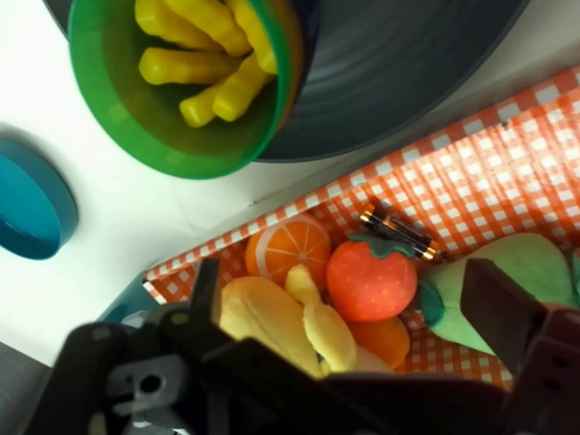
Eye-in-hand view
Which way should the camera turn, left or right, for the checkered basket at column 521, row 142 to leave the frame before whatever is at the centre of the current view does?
Left.
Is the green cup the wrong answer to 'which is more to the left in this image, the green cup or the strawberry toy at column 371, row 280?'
No.
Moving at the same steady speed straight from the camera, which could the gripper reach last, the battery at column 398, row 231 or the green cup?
The battery.
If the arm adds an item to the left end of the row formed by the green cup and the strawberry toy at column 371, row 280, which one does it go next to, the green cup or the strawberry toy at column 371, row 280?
The green cup.
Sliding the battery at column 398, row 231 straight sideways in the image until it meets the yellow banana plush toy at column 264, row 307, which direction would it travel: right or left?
Left.
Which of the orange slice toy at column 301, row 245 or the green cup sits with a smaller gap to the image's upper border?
The green cup.
